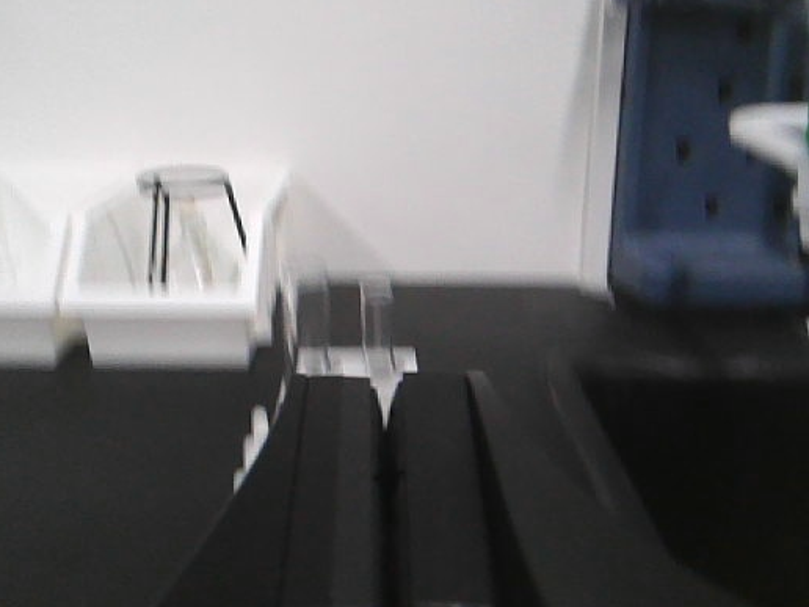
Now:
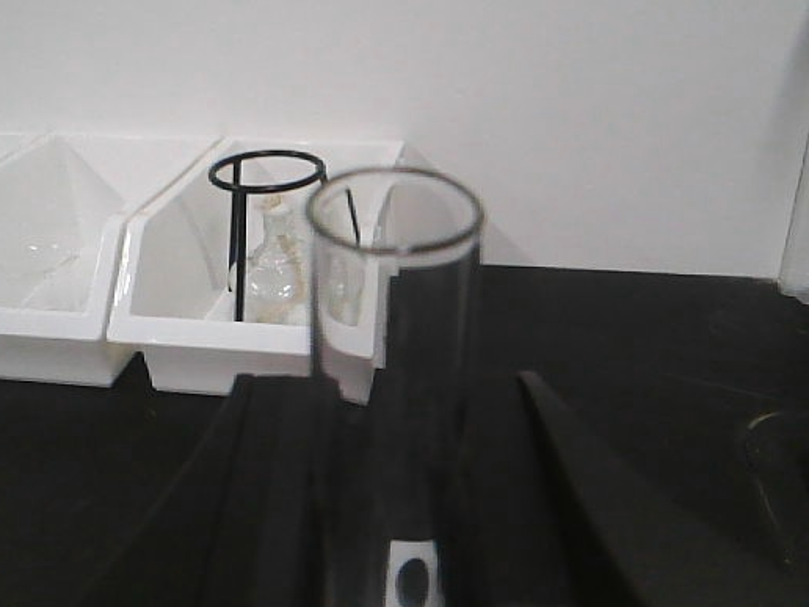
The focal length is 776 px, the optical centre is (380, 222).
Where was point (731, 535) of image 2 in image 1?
[524, 408]
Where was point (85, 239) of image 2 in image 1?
[17, 257]
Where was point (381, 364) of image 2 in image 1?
moved
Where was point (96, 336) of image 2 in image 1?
[51, 300]
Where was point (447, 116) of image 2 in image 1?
[325, 152]
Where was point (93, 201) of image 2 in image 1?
[25, 225]
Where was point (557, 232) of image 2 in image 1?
[413, 244]
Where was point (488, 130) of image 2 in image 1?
[357, 163]
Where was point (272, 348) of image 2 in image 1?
[191, 302]
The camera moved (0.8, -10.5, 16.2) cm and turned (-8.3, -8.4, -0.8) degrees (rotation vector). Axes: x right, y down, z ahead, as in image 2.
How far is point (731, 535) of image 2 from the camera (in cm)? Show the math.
Same point in image 1: (524, 408)
Lens distortion: small
Without the rotation = (524, 408) rotated by (8.3, 8.4, 0.8) degrees = (639, 300)
Shift in y = 300 - 535 = -235 px
Pixels from centre = 300 - 222 = 78 px
Depth = (focal length × move down - pixels from centre × move ahead) / shift = (776 × (-10.5) - 78 × 16.2) / (-235) = (-8148 - 1263.6) / (-235) = -9411.6 / (-235) = 40.0 cm
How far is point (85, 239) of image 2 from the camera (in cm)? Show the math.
Same point in image 1: (17, 257)
Lens distortion: small
Without the rotation = (17, 257) rotated by (8.3, 8.4, 0.8) degrees = (147, 141)
Shift in y = 141 - 239 = -98 px
Pixels from centre = 141 - 222 = -81 px
Depth = (focal length × move down - pixels from centre × move ahead) / shift = (776 × (-10.5) - (-81) × 16.2) / (-98) = (-8148 - (-1312.2)) / (-98) = -6835.8 / (-98) = 69.8 cm
